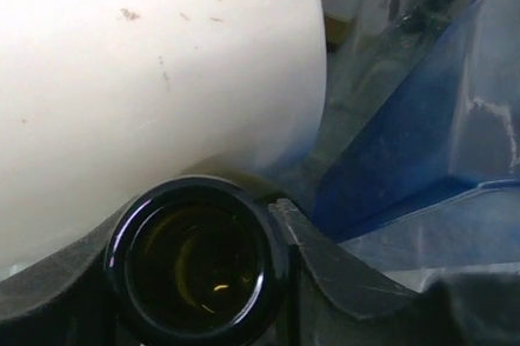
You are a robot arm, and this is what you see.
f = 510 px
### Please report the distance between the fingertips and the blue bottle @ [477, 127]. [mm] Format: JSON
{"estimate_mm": 74}

